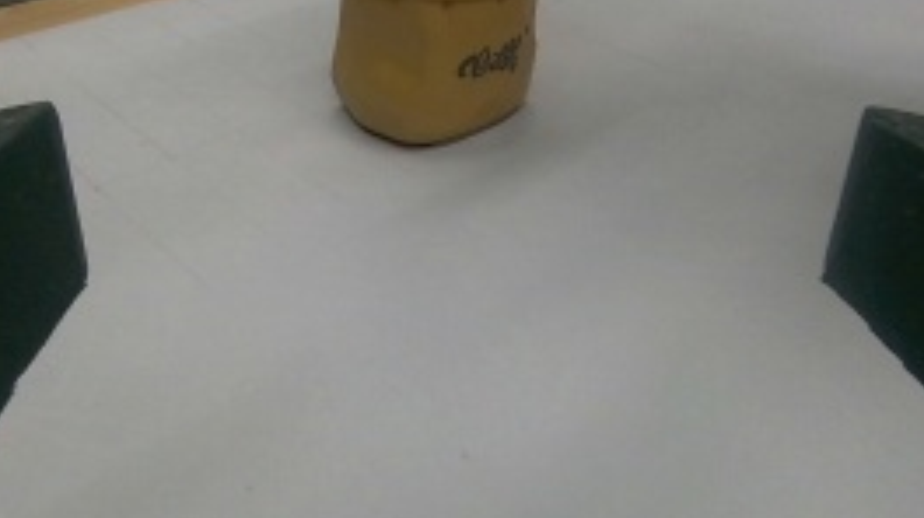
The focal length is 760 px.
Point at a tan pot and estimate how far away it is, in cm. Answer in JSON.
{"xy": [435, 47], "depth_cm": 27.4}
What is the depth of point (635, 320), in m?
0.22
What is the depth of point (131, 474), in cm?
17.6
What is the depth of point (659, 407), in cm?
19.6
